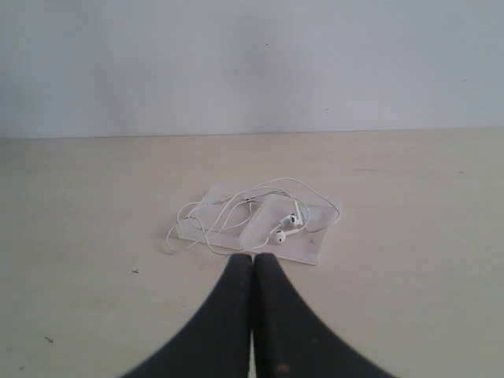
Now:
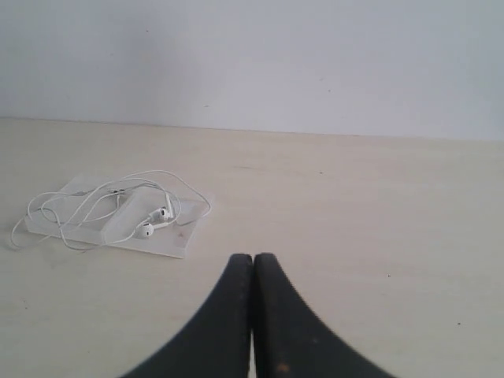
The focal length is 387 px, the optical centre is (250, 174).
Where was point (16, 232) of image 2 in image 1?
[170, 238]
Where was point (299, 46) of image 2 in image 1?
[427, 37]
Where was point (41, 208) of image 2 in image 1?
[188, 216]
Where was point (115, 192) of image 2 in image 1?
[247, 200]
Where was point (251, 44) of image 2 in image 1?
[373, 42]
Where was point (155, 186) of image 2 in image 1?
[283, 193]
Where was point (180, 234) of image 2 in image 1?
[311, 240]
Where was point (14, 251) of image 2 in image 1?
[170, 255]
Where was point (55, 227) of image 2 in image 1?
[200, 234]
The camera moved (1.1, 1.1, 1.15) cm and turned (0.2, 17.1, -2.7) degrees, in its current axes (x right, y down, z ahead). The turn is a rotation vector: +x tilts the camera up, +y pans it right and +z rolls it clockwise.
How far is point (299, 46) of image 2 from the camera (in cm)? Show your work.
Match in image 1: (427, 37)
Lens distortion: small
With the camera's turn undone = (427, 37) rotated by (-0.2, -17.1, 2.7) degrees = (306, 55)
Shift in y = 55 - 46 = 9 px, too small to triangulate
Depth: about 61.5 cm
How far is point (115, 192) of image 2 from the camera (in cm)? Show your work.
Match in image 1: (247, 200)
Lens distortion: small
With the camera's turn undone = (247, 200) rotated by (-0.2, -17.1, 2.7) degrees = (126, 200)
Shift in x = 126 - 115 = 11 px
Pixels from centre = 126 - 250 = -124 px
Depth = (focal length * move right - pixels from centre * move ahead) / shift = (387 * 1.1 - (-124) * 1.15) / 11 = (425.7 - (-142.6)) / 11 = 568.3 / 11 = 51.7 cm
